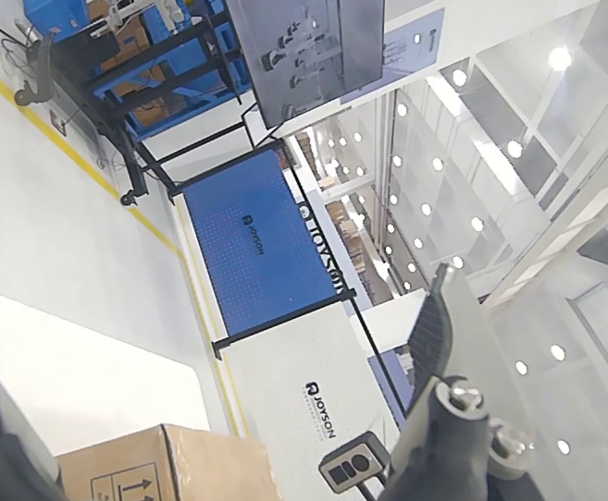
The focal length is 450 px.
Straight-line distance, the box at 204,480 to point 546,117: 5.7m.
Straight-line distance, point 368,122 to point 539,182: 2.0m.
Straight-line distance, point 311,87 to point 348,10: 0.5m.
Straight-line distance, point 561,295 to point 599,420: 1.6m.
